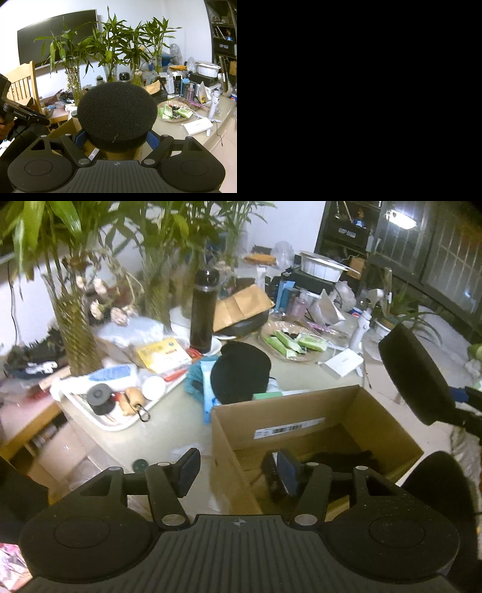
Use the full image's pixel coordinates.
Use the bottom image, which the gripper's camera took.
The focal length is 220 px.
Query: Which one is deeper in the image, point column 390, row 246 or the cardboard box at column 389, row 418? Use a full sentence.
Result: Of the two, the cardboard box at column 389, row 418 and point column 390, row 246, the farther is point column 390, row 246.
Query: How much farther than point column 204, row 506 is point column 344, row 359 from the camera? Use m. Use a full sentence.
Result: The extra depth of point column 344, row 359 over point column 204, row 506 is 0.350 meters.
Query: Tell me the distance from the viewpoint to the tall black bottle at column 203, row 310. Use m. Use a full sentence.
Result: The distance from the camera to the tall black bottle at column 203, row 310 is 0.538 meters.
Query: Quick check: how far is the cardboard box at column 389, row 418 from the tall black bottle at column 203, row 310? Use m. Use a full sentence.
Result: The Euclidean distance from the cardboard box at column 389, row 418 to the tall black bottle at column 203, row 310 measures 0.485 meters.
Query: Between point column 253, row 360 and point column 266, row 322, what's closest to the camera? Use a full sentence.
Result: For point column 253, row 360 versus point column 266, row 322, closer to the camera is point column 253, row 360.
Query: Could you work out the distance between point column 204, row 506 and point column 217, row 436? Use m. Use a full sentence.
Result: Point column 204, row 506 and point column 217, row 436 are 0.158 meters apart.
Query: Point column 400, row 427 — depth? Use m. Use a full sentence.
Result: Along the camera's viewing axis, point column 400, row 427 is 0.274 meters out.
